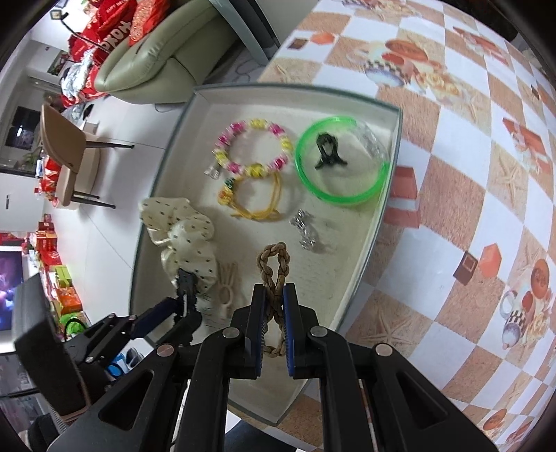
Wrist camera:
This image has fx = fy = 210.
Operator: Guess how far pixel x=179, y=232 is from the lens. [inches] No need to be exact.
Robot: 7
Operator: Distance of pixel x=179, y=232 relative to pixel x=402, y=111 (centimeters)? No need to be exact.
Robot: 20
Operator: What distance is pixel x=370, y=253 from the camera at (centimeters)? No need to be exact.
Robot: 13
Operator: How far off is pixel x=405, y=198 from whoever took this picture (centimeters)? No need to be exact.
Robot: 15
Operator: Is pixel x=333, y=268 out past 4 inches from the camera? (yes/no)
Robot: yes
